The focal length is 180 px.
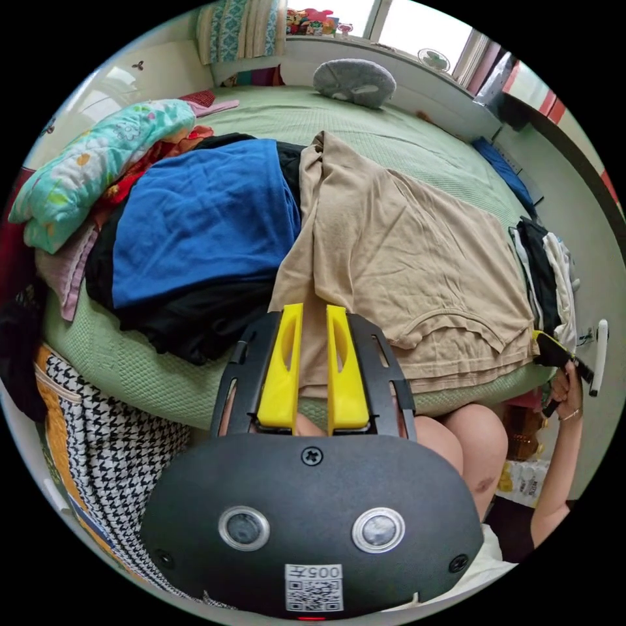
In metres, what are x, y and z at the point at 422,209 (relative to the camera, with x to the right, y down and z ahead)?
(0.180, -0.181, 0.246)

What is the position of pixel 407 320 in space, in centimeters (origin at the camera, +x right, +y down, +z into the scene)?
(11.0, 0.4, 20.3)

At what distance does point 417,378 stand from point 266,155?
0.33 m

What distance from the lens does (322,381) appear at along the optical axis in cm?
18.6

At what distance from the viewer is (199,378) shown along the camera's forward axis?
0.549ft

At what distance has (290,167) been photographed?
193 millimetres

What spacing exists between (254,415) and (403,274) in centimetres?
22.4

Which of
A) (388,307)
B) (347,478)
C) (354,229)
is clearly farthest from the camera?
(388,307)

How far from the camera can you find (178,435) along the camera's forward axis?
354mm

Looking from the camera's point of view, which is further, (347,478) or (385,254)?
(385,254)

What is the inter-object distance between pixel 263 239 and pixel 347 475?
179mm

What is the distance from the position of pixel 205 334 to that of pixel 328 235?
0.483ft

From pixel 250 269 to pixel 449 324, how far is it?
0.821ft

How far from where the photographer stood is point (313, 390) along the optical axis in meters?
0.18

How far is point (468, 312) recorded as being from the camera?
216mm

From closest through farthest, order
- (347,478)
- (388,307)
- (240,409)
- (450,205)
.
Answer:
(347,478)
(240,409)
(388,307)
(450,205)

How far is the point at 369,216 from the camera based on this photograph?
200 mm

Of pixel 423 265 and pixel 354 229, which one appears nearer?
pixel 354 229

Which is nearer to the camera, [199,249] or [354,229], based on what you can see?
[199,249]

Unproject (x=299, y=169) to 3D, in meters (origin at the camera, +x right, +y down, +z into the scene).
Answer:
(-0.020, -0.180, 0.181)

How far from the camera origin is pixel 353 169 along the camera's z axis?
7.34 inches

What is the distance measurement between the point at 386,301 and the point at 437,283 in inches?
3.55

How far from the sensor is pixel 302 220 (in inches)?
6.72
